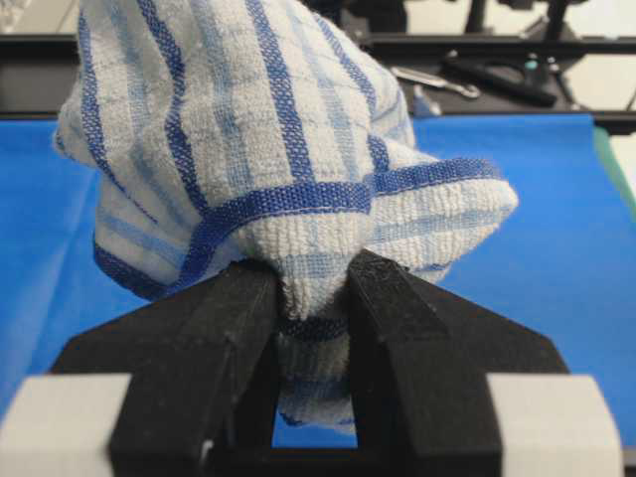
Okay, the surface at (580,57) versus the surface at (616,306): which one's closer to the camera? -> the surface at (616,306)
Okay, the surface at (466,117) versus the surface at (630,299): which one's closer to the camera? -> the surface at (630,299)
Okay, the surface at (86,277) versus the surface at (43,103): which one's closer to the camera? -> the surface at (86,277)
